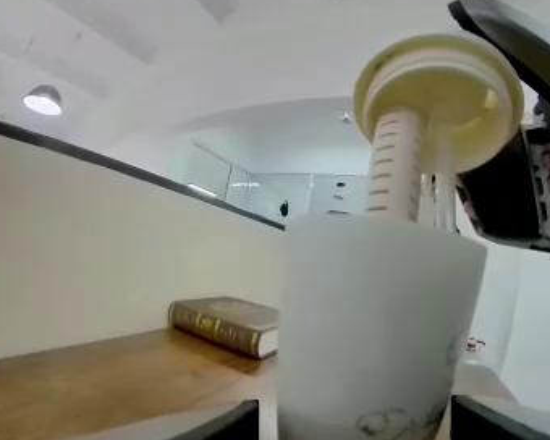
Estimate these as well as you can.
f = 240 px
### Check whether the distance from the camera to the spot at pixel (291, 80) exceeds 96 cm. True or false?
true

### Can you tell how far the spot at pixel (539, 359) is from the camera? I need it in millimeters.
roughly 725 mm

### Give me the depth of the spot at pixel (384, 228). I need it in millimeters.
roughly 58 mm

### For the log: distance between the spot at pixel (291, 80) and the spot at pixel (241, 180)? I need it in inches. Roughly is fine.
roughly 103 in

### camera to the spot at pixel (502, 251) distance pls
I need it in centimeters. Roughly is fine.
roughly 127 cm

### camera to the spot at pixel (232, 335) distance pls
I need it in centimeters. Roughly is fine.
roughly 37 cm

